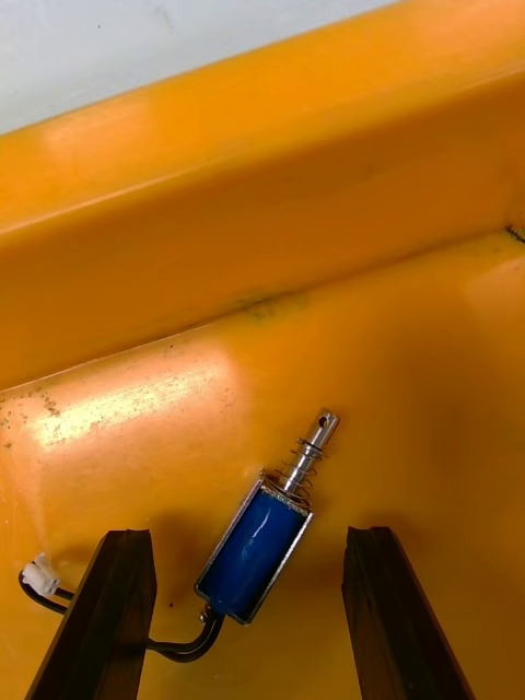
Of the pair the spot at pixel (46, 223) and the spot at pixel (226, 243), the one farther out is the spot at pixel (226, 243).
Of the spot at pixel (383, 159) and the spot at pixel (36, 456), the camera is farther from the spot at pixel (36, 456).
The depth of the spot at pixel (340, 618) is 0.107 m.
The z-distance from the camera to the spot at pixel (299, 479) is 0.107 m.
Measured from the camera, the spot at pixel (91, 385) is 0.119 m away.
